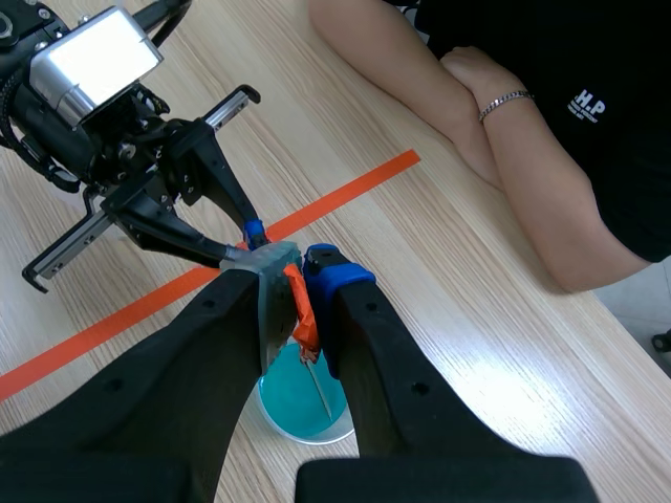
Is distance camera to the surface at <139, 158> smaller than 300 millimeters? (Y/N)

Y

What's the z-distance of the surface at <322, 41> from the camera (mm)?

559 millimeters

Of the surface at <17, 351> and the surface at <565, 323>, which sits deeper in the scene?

the surface at <565, 323>

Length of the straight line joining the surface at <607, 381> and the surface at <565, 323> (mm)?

74 millimeters

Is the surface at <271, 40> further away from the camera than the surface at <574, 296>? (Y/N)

Y

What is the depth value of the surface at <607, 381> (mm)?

443 millimeters

